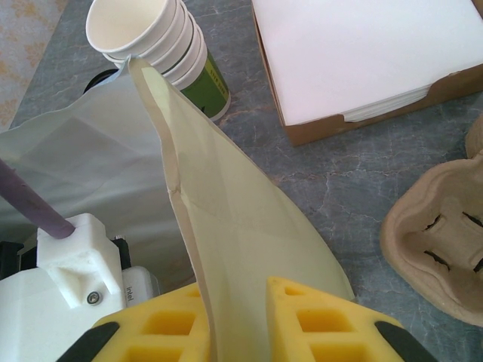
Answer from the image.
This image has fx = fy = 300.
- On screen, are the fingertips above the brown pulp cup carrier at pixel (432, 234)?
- No.
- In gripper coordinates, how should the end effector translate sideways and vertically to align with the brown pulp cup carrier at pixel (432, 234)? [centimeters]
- Right by 16.1 cm, then down by 8.1 cm.
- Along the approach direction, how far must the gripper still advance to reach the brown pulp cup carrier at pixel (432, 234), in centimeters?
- Roughly 13.7 cm.
